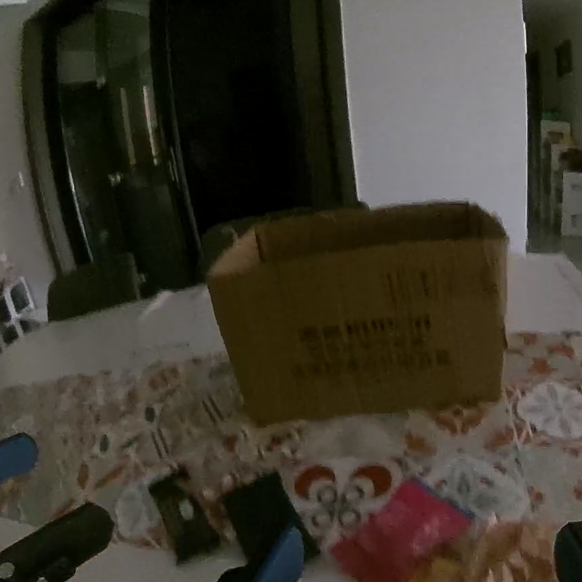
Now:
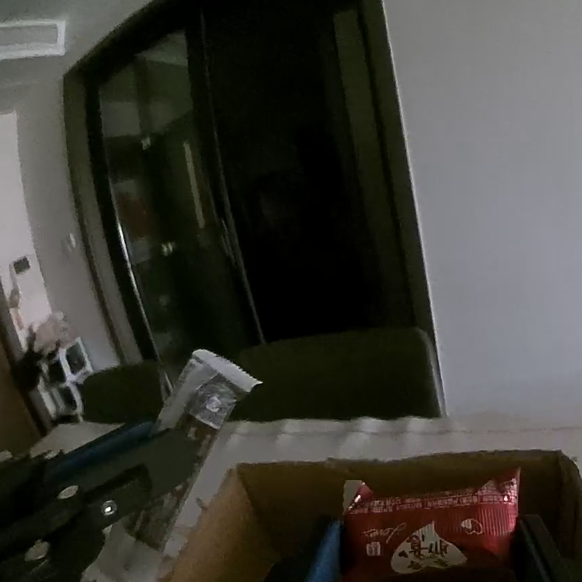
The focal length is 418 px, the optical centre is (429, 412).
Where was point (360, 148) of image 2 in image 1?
[303, 85]
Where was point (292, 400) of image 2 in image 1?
hidden
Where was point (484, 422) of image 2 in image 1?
hidden
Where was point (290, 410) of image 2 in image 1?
hidden
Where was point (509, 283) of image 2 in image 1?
[430, 197]
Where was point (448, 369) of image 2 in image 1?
hidden
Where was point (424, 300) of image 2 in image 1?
hidden
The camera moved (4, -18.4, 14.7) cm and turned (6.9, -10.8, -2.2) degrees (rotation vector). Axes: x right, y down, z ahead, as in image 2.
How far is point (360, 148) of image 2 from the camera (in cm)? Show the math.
Match in image 1: (303, 85)
Lens distortion: too large to triangulate
Depth by eye ≈ 114.4 cm
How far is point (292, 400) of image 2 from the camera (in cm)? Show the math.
Match in image 1: hidden, so can't triangulate
Depth by eye ≈ 64.7 cm
